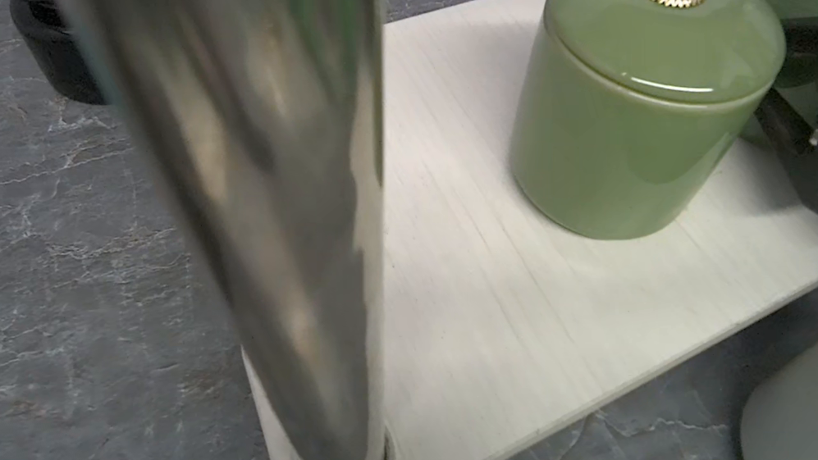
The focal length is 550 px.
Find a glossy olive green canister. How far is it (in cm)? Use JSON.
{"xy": [650, 79], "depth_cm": 15.9}
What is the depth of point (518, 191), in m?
0.23
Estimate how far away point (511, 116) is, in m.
0.25
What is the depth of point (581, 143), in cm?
18.3
